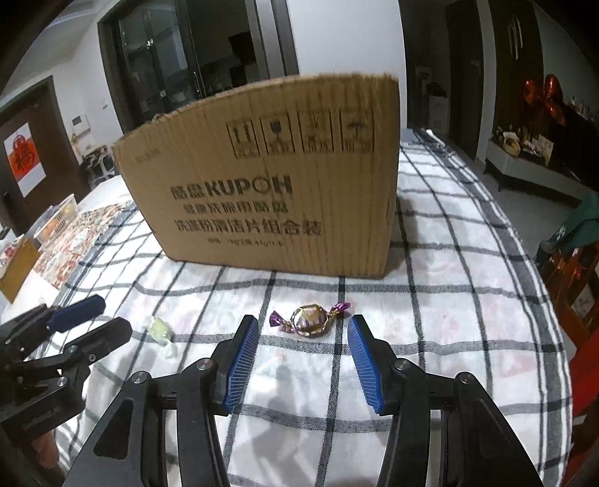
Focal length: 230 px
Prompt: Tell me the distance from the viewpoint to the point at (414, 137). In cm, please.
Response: About 44.0 cm

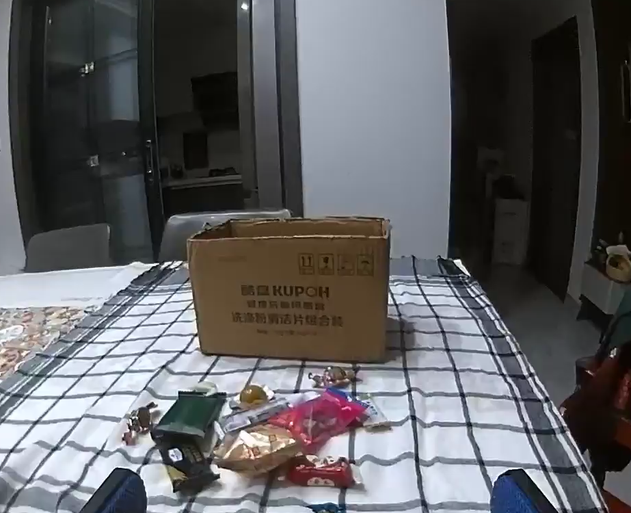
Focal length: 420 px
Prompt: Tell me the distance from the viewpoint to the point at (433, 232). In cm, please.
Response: About 168.9 cm

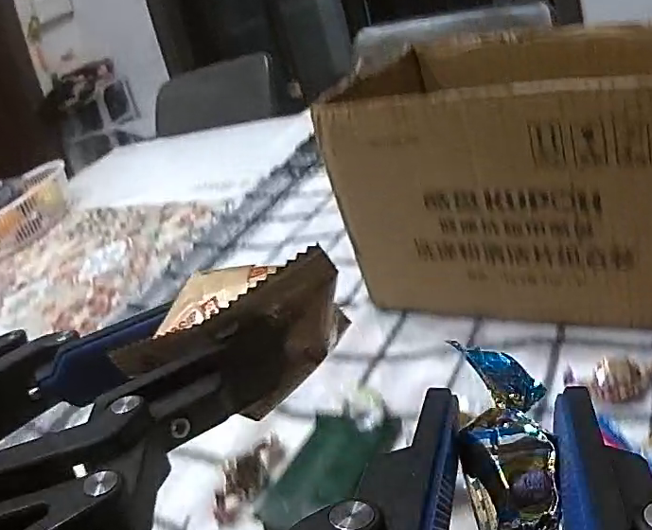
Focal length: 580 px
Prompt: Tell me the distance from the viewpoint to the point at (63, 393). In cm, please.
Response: About 15.5 cm

